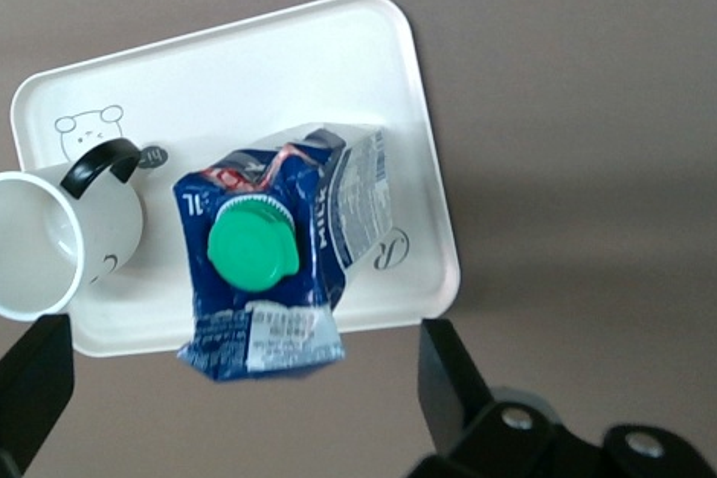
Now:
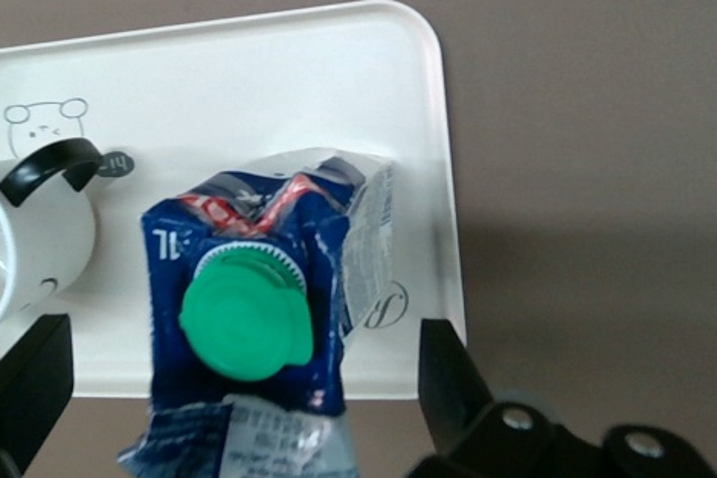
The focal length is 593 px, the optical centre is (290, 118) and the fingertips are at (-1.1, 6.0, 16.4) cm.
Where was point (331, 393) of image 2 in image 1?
[317, 292]
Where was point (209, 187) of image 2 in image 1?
[224, 162]
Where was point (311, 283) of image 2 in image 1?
[296, 219]
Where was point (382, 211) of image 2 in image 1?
[375, 169]
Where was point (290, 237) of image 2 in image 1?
[278, 188]
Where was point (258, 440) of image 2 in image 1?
[272, 331]
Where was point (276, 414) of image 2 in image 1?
[282, 312]
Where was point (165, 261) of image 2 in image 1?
[193, 216]
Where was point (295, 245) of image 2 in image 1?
[282, 193]
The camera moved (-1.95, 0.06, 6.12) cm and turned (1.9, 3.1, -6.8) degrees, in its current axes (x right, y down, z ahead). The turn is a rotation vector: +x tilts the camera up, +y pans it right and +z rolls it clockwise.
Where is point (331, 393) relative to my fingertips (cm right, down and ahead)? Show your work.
Match in image 1: (317, 292)
Lens distortion: small
Corrected for the turn = (317, 292) rotated by (-1.9, -3.1, 6.8) degrees = (263, 314)
Parallax in y = 314 - 393 = -79 px
Pixels from centre = 314 - 118 = 196 px
Depth = (focal length · move down - pixels from centre · move ahead) / parallax = (593 · 0.06 - 196 · 6.12) / (-79) = (35.58 - 1199.52) / (-79) = -1163.94 / (-79) = 14.7 cm
Right of the camera = (x - centre x) · depth / focal length = (331 - 290) · 14.7 / 593 = 1.0 cm
Down from the camera = (y - centre y) · depth / focal length = (393 - 118) · 14.7 / 593 = 6.8 cm
From the fingertips = (right, down, depth) - fingertips = (1.0, 6.8, 14.7) - (-1.1, 6.0, 16.4) = (2.1, 0.8, -1.7) cm
Between the fingers? maybe
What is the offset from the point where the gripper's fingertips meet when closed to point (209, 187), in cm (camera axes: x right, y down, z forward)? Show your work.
Match in image 1: (224, 162)
Lens distortion: small
Corrected for the turn = (224, 162) rotated by (-1.9, -3.1, 6.8) degrees = (185, 172)
Parallax in x = 185 - 209 = -24 px
Pixels from centre = 185 - 290 = -105 px
Depth = (focal length · move right - pixels from centre · move ahead) / parallax = (593 · (-1.95) - (-105) · 6.12) / (-24) = (-1156.35 - (-642.6)) / (-24) = -513.75 / (-24) = 21.4 cm
Right of the camera = (x - centre x) · depth / focal length = (209 - 290) · 21.4 / 593 = -2.9 cm
Down from the camera = (y - centre y) · depth / focal length = (187 - 118) · 21.4 / 593 = 2.5 cm
From the fingertips = (right, down, depth) - fingertips = (-2.9, 2.5, 21.4) - (-1.1, 6.0, 16.4) = (-1.8, -3.5, 5.0) cm
Between the fingers? no
